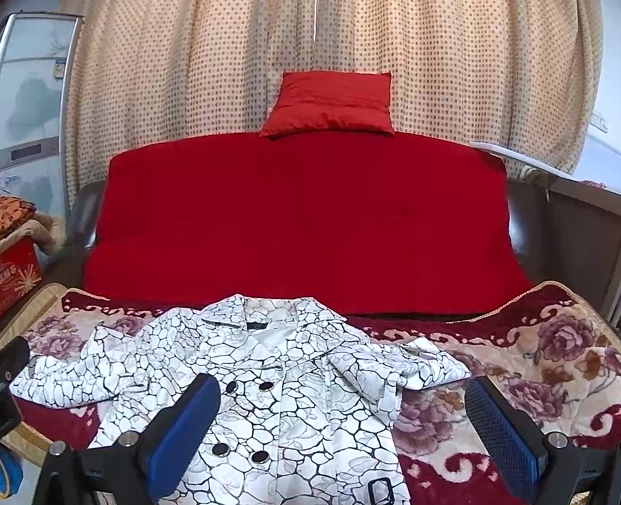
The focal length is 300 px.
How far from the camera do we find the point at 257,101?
3.498 feet

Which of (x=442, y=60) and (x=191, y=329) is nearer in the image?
(x=191, y=329)

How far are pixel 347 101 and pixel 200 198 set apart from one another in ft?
2.072

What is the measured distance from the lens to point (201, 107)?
1.063 m

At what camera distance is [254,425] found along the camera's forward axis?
377mm

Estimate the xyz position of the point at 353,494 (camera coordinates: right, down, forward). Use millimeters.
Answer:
(49, 311, 285)

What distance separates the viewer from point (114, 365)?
0.427 meters

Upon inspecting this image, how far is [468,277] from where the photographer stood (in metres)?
0.810

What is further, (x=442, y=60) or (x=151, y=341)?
(x=442, y=60)

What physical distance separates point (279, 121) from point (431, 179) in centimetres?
54.8

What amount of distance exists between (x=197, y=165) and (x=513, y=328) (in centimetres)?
109.9

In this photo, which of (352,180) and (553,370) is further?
(352,180)

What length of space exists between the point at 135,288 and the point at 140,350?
0.399m

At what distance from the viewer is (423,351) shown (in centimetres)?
52.4

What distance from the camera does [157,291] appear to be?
0.787 metres

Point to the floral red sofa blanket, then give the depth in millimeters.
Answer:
(551, 373), 460 millimeters

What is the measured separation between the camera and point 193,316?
0.575 meters

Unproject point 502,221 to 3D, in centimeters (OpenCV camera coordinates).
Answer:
(66.9, -12.8, 88.0)
